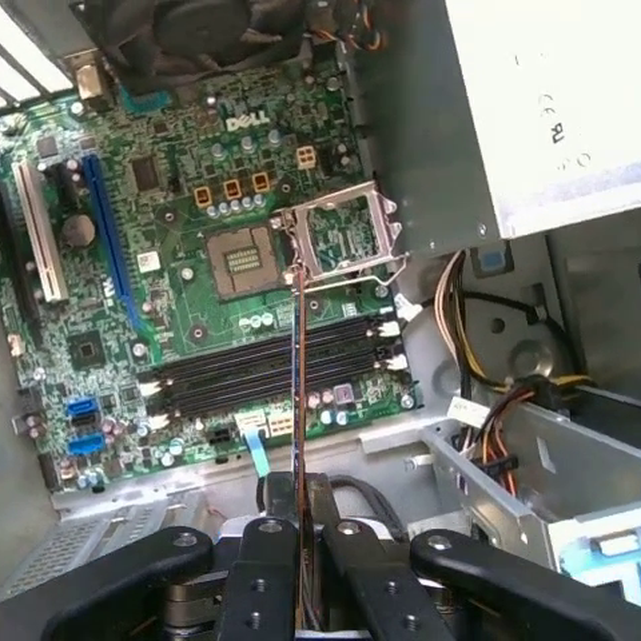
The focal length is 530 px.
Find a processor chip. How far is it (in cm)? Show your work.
Position in the image: (243, 263)
Endpoints: (236, 231), (250, 292)
Span in the image = sqrt((250 - 236)**2 + (292 - 231)**2) = 63 px
Actual span ~ 3.9 cm
Distance from the camera = focal length * actual span / span in the image = 530 * 3.9 / 63 = 32.8 cm
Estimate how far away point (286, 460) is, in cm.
35.2
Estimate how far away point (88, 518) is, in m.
0.34
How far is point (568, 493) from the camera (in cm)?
26.4
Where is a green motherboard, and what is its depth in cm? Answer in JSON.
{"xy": [160, 187], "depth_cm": 33.0}
